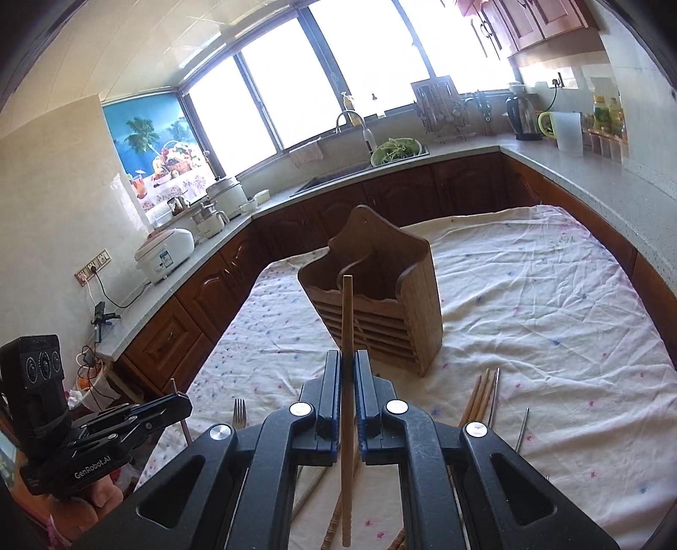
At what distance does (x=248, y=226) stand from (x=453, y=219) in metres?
1.255

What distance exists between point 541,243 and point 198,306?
126.4cm

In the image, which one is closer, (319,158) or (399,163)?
(399,163)

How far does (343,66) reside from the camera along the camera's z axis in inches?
53.59

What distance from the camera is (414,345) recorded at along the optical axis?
0.844 feet

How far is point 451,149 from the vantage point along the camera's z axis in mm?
1064

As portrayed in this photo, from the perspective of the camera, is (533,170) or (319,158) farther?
(319,158)

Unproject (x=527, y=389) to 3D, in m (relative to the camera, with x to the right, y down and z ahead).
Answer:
(0.193, 0.104, 0.210)

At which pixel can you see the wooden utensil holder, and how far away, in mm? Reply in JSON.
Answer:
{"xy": [381, 305], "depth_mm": 250}

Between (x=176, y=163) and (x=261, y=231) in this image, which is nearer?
(x=261, y=231)

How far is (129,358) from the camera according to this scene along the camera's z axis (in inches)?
27.89

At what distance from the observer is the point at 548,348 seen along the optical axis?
9.13 inches

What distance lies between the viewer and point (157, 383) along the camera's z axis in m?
0.804

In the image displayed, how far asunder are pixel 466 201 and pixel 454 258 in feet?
2.849

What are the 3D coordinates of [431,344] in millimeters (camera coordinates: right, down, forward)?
(102, 63, 287)

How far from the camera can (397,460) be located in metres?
0.065

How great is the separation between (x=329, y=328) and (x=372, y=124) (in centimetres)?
159.0

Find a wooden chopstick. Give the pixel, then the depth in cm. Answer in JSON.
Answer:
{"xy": [347, 322], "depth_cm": 13.6}

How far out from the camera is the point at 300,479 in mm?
228
